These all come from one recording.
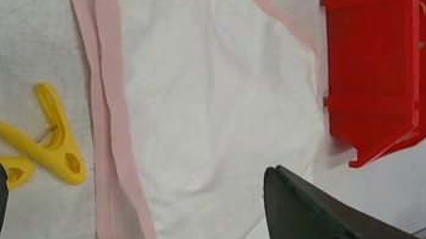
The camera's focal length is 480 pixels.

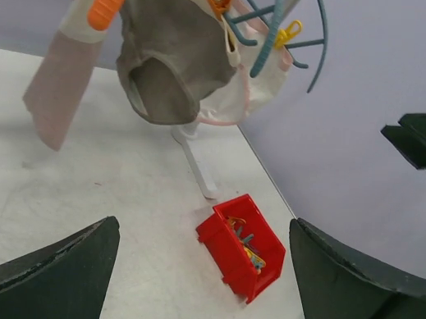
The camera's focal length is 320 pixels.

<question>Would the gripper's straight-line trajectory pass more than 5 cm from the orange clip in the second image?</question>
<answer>No.</answer>
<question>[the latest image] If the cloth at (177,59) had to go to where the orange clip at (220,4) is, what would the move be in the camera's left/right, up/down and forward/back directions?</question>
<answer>Right 6 cm / up 3 cm / back 7 cm.</answer>
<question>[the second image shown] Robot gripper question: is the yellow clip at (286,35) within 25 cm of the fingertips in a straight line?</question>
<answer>No.</answer>
